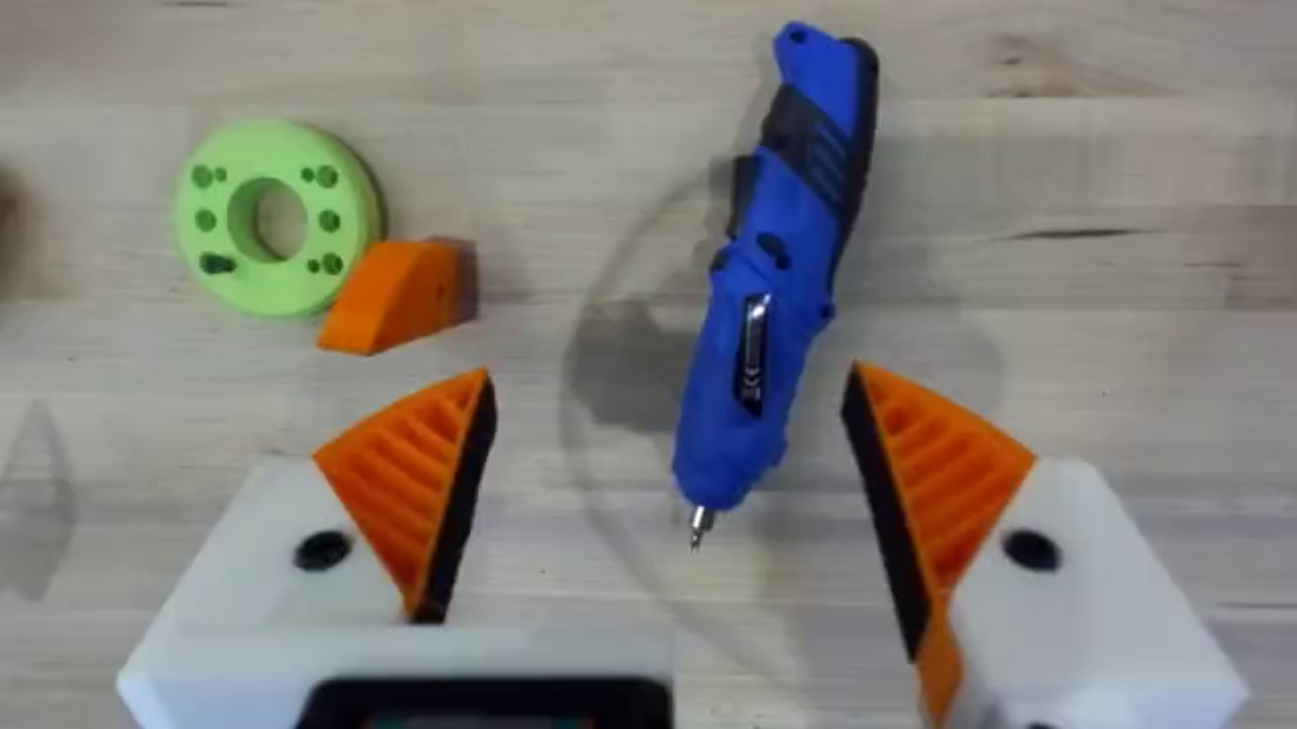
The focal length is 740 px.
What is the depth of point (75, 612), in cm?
39.1
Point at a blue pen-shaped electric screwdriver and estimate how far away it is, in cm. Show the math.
Pixel: (799, 179)
Edge pixels: (711, 277), (833, 307)
Apparent size = √((833 − 711)² + (307 − 277)²) = 126 px
Actual size ≈ 5.2 cm
Distance from the camera = focal length × actual size ÷ apparent size = 740 × 5.2 ÷ 126 = 30.5 cm
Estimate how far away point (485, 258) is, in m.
0.348
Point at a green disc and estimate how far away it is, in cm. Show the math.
Pixel: (258, 152)
Edge pixels: (215, 292), (328, 136)
Apparent size = √((328 − 215)² + (292 − 136)²) = 193 px
Actual size ≈ 8.9 cm
Distance from the camera = focal length × actual size ÷ apparent size = 740 × 8.9 ÷ 193 = 34.1 cm
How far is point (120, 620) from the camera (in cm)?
38.9
